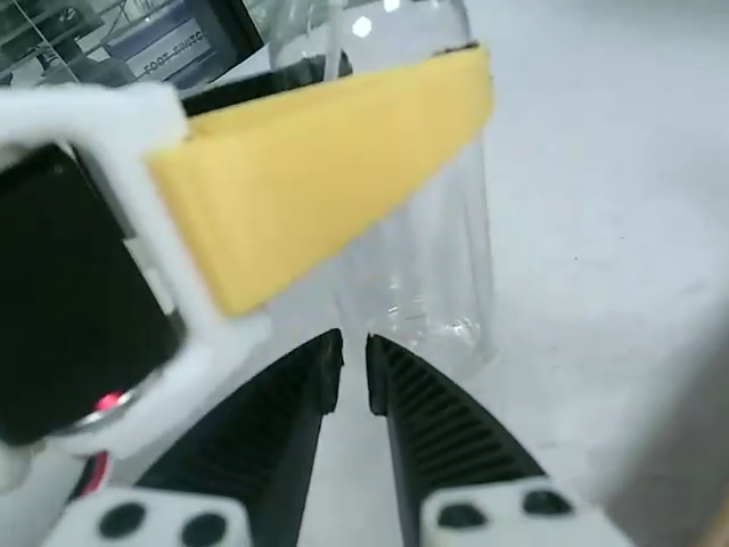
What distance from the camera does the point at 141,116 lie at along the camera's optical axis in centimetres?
6.6

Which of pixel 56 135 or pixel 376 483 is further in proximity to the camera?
pixel 376 483

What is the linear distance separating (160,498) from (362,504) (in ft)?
0.49

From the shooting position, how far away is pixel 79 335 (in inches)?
2.83

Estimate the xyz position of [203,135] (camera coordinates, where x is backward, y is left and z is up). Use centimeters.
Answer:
(-6.8, 2.3, 1.8)

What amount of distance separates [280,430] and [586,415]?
0.480 feet

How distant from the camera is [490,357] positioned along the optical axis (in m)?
0.23

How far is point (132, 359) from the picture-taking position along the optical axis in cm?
7.7

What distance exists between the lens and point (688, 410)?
189 mm

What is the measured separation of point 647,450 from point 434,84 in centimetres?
16.4

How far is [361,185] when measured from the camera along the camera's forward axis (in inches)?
3.24

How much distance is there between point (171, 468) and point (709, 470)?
176 millimetres

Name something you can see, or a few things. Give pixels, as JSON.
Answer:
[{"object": "bottle", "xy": [427, 218]}]

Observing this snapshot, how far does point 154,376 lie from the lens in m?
0.08

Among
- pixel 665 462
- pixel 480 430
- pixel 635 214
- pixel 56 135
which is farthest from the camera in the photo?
pixel 635 214

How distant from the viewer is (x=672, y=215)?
24.6cm

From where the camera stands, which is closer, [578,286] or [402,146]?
[402,146]

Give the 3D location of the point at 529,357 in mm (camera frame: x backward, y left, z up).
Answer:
(-225, -67, -36)
